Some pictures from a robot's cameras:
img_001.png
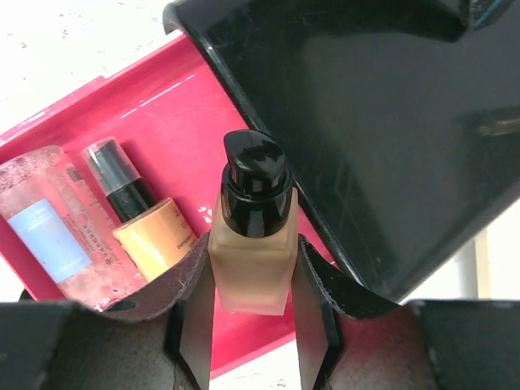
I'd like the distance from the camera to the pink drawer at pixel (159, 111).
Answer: 7.5 inches
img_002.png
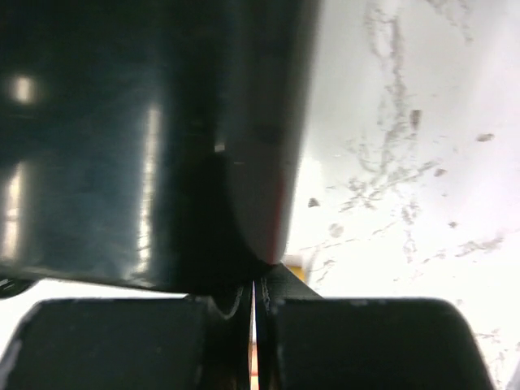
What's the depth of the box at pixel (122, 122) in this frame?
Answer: 2.7 inches
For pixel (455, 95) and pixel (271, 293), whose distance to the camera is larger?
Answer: pixel (455, 95)
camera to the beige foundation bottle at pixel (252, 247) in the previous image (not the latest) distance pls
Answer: 4.5 inches
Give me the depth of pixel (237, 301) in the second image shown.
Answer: 2.9 inches
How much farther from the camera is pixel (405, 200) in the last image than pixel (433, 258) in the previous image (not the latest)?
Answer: 3.4 inches
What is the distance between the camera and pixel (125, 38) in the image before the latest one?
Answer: 11.6 inches
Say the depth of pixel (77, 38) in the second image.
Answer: 2.5 inches
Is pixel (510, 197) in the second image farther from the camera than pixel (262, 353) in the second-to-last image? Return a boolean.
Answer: true
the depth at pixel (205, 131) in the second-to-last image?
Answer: 7.6 inches
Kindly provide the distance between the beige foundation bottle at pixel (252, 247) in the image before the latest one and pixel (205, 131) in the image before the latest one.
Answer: 4.0 inches
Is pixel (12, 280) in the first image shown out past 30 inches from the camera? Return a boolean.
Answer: false
